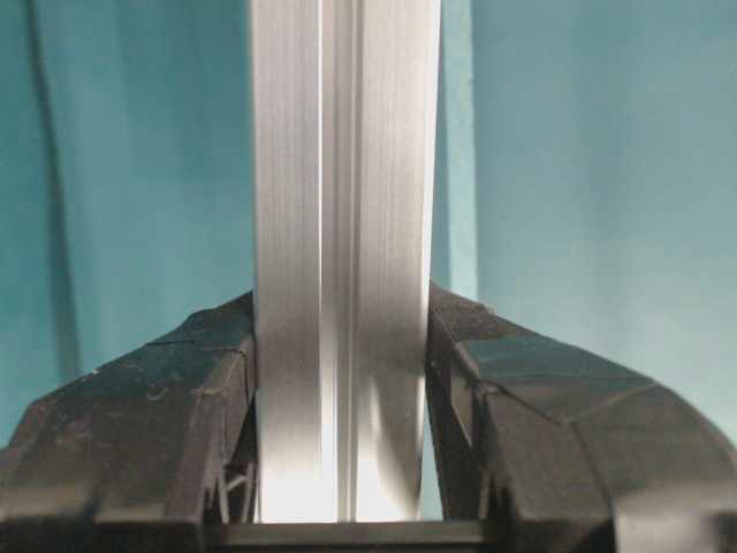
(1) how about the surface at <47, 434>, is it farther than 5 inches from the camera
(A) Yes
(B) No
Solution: B
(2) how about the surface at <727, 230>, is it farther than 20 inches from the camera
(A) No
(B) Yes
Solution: A
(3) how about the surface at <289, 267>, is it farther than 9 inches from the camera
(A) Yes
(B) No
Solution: B
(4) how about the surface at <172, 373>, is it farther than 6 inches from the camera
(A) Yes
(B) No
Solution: B
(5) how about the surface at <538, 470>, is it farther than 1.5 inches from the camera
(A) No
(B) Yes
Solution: B
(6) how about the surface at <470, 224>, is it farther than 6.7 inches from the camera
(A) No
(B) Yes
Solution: B
